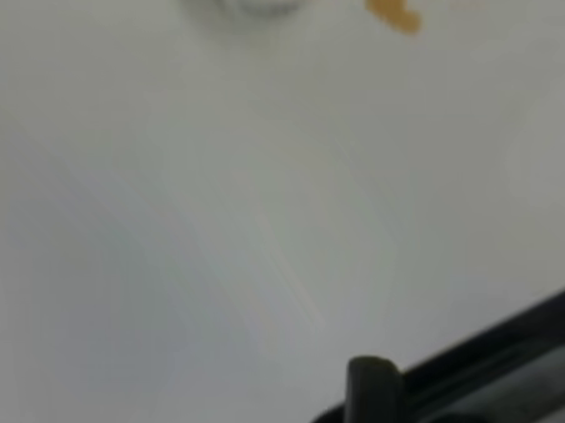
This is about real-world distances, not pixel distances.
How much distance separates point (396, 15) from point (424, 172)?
0.378ft

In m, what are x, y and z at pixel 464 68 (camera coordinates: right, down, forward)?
(0.132, -0.104, 0.568)

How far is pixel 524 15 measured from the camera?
57.7cm

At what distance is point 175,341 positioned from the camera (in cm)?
52.4

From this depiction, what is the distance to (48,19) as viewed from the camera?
528 mm

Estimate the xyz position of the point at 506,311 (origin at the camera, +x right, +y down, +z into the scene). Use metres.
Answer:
(0.163, 0.073, 0.565)

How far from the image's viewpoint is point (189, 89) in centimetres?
53.8

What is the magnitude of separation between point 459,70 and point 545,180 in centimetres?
10.2

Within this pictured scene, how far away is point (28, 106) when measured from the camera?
52.2 cm

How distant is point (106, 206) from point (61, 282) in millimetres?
60

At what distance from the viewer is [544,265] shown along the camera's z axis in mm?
568

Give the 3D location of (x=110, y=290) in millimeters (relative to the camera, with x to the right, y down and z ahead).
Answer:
(-118, 54, 521)

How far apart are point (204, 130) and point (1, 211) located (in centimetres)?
14.8

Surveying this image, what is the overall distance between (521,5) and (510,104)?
2.87 inches

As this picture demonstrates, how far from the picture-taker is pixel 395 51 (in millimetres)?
561

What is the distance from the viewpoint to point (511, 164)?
569mm

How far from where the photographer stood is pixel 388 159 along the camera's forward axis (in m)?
0.556

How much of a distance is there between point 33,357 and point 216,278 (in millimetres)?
134
